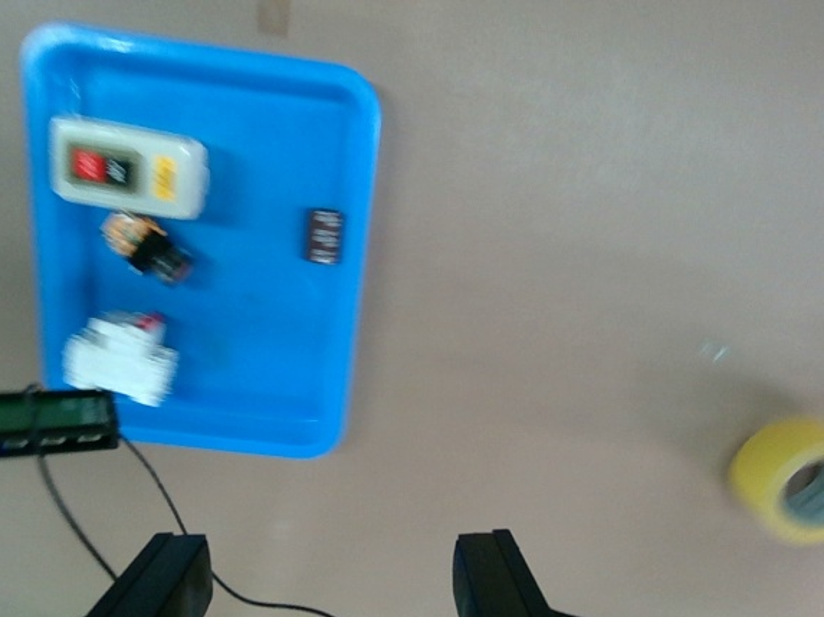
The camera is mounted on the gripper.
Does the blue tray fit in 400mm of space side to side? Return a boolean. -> true
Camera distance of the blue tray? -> Maybe 502mm.
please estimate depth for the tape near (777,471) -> That's 516mm.
